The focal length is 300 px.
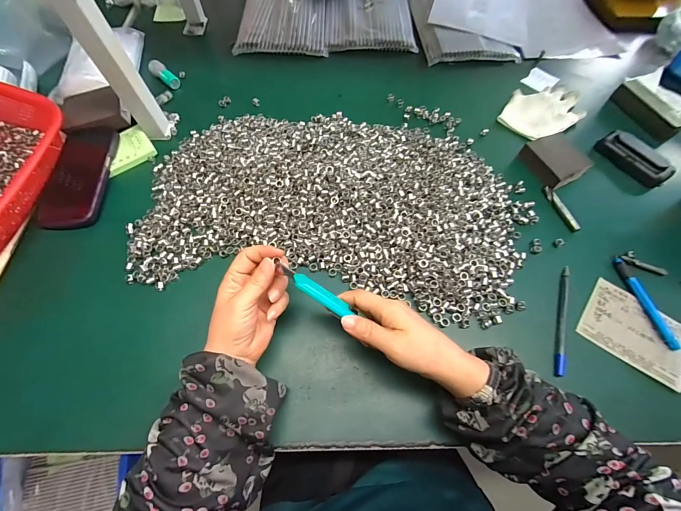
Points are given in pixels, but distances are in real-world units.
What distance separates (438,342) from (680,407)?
300 mm

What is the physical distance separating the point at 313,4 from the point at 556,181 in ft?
2.005

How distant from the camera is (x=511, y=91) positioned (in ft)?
1.776

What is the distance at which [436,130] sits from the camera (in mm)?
514

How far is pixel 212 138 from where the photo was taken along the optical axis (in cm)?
46.7

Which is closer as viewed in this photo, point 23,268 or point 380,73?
point 23,268

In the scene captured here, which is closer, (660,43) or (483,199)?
(483,199)

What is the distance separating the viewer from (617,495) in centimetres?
22.9

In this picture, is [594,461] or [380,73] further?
[380,73]

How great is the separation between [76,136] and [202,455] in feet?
1.694

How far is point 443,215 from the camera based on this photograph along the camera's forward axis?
40.3 cm

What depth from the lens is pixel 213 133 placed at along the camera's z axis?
474 mm

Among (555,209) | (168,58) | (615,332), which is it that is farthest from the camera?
(168,58)

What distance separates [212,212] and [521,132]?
509 millimetres

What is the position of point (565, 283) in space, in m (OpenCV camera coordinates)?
(0.287, 0.036, 0.379)

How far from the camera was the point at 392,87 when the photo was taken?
0.574m

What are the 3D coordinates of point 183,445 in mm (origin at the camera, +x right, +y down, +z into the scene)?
(-134, 162, 255)

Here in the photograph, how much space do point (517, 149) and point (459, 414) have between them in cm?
42.8

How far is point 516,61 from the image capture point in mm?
608

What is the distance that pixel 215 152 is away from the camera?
0.450 metres

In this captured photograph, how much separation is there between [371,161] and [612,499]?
0.422 meters

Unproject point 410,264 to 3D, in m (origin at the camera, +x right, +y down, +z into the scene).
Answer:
(0.088, 0.011, 0.375)

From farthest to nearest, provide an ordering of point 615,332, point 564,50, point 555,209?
point 564,50
point 555,209
point 615,332
